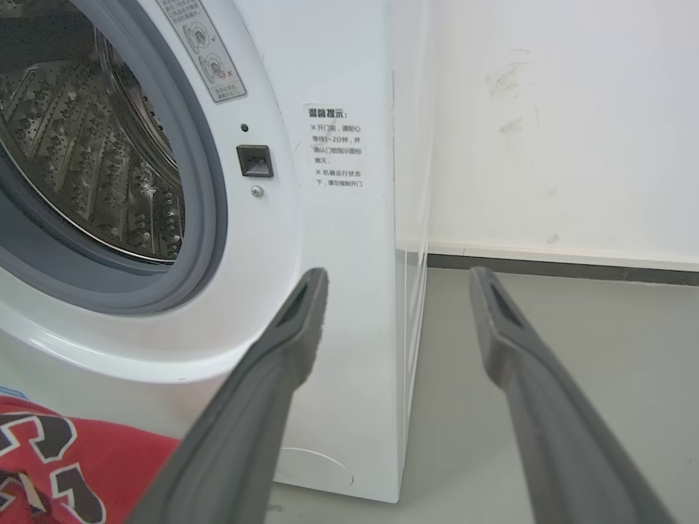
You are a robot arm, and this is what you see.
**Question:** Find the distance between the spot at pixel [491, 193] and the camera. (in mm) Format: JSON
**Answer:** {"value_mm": 814}

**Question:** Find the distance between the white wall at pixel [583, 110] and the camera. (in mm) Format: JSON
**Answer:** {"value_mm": 667}

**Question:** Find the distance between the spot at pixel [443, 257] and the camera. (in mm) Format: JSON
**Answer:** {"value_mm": 943}

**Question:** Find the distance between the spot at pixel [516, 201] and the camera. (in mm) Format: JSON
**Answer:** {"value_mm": 808}

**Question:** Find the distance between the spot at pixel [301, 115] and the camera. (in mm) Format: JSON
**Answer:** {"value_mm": 212}

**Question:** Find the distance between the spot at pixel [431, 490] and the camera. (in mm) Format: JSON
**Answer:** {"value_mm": 504}

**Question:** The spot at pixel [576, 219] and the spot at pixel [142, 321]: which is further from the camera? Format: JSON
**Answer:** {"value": "spot at pixel [576, 219]"}

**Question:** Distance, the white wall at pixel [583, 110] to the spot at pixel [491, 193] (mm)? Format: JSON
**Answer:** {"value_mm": 247}

